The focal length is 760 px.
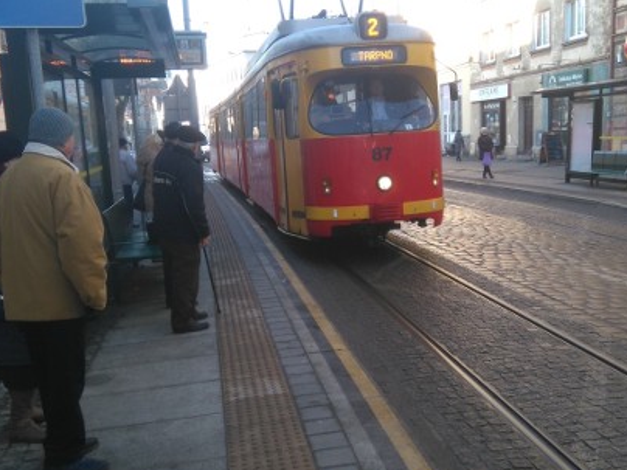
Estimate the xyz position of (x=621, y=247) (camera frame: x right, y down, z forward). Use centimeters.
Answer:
(426, 17, 1033)

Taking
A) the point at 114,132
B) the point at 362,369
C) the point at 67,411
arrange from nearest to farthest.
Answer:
the point at 67,411 → the point at 362,369 → the point at 114,132

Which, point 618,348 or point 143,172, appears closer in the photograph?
point 618,348

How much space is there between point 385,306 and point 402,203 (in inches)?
110

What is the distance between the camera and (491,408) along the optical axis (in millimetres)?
4786

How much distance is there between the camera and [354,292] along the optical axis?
8.45 meters

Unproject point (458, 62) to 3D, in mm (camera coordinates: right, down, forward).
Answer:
(8170, -9682, 42534)

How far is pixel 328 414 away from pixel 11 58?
4164mm

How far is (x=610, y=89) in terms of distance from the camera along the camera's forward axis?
65.4 ft

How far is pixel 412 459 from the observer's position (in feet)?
13.3

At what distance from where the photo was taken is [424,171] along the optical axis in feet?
33.8

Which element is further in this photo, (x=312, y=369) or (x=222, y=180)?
(x=222, y=180)

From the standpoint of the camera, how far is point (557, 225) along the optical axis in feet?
42.0

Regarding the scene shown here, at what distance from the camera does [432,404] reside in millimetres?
4927

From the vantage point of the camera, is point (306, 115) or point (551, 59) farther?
point (551, 59)

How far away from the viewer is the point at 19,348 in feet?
14.4

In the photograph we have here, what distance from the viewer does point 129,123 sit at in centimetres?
3087

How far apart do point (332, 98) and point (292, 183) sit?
4.49ft

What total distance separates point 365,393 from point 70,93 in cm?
629

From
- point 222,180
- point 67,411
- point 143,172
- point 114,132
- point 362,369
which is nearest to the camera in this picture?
point 67,411

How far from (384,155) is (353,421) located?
5.94m

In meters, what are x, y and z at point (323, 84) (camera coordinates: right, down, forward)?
(0.14, -2.01, 10.17)

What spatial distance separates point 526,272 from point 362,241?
145 inches
